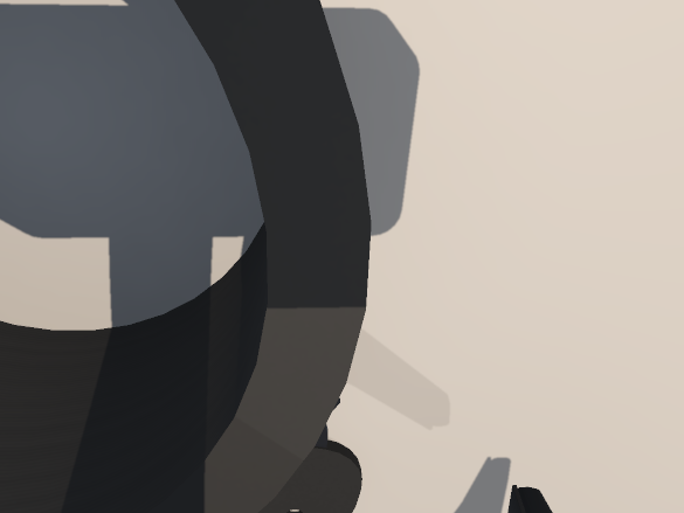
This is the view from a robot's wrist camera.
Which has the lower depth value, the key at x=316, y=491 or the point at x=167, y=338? the point at x=167, y=338
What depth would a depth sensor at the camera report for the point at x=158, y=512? 6.2 cm
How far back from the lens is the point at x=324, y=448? 11.9 cm
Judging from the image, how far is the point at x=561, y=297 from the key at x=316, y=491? 6.3 cm
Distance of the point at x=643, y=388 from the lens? 12.0 cm
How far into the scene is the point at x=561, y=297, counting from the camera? 11.0 cm
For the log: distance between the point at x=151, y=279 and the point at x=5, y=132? 3.2 cm
